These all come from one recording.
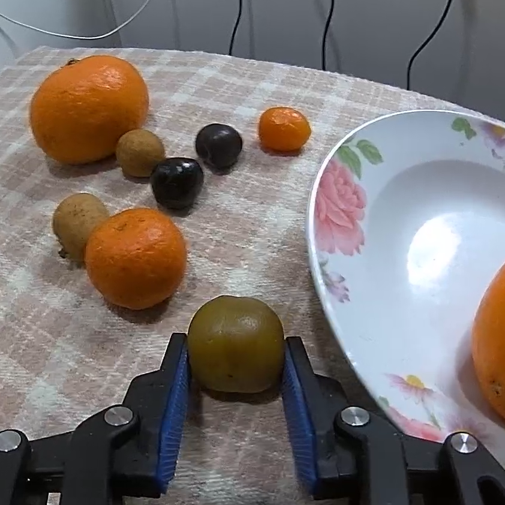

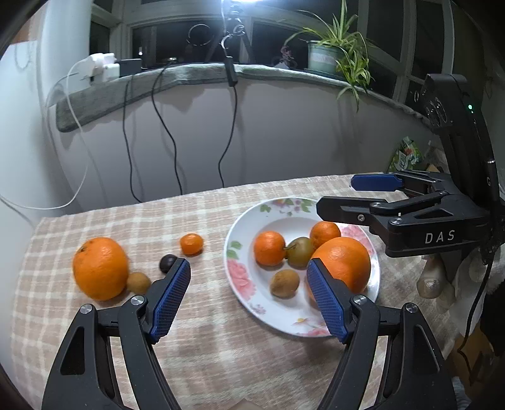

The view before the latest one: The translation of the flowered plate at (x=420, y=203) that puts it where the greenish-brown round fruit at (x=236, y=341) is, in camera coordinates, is 8.7 centimeters left, 4.9 centimeters down and 5.0 centimeters back.
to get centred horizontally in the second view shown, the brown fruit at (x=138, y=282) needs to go right.
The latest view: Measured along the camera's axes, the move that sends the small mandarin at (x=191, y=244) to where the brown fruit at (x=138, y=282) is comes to 4.8 centimeters left, 3.6 centimeters down and 4.5 centimeters back.
